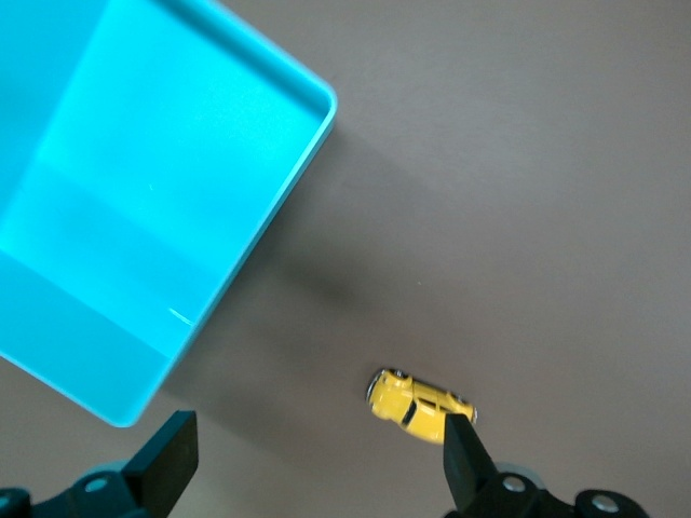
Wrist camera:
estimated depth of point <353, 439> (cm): 44.8
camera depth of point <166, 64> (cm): 35.7
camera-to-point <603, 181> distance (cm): 36.0
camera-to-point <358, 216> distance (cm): 38.3
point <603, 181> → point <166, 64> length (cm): 39.0
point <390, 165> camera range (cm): 36.9
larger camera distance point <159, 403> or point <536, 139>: point <159, 403>
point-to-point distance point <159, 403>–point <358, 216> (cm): 29.9
